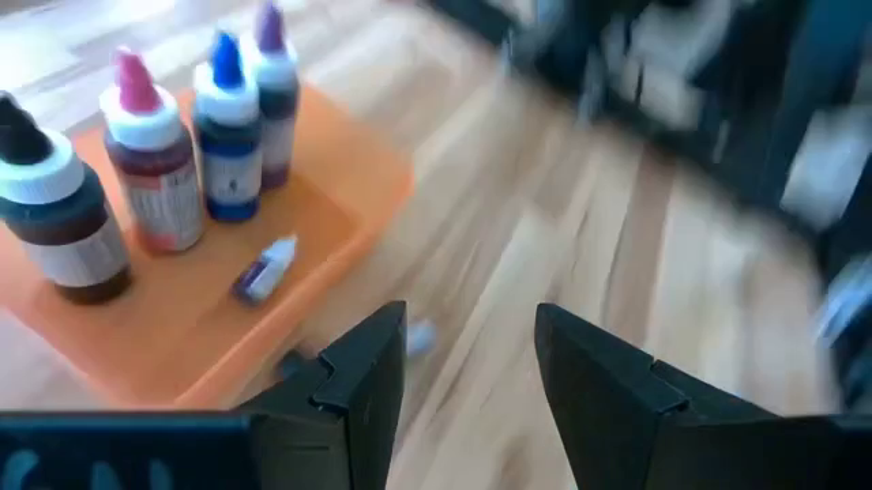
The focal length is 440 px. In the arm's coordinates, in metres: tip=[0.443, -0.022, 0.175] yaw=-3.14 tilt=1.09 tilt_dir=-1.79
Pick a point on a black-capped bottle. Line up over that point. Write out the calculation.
Black-capped bottle: pixel (55, 204)
Where the gripper would land: (339, 475)
Gap right in the picture ~ -0.139 m
Gap up in the picture ~ 0.064 m
Picture right, in the arm's axes = (cos(yaw), sin(yaw)) = (cos(-3.14), sin(-3.14)) = (-1.000, -0.002)
Picture up, in the arm's axes = (-sin(yaw), cos(yaw)) = (0.002, -1.000)
Move = gap right * picture right + gap up * picture up = -0.139 * (-1.000, -0.002) + 0.064 * (0.002, -1.000) = (0.139, -0.064) m
Goal = tip + move = (0.443, -0.022) + (0.139, -0.064) = (0.582, -0.086) m
Distance to move = sqrt(0.139**2 + (-0.064)**2) = 0.153 m
Lined up before moving (within 0.02 m)? 0.153 >= 0.02, so no
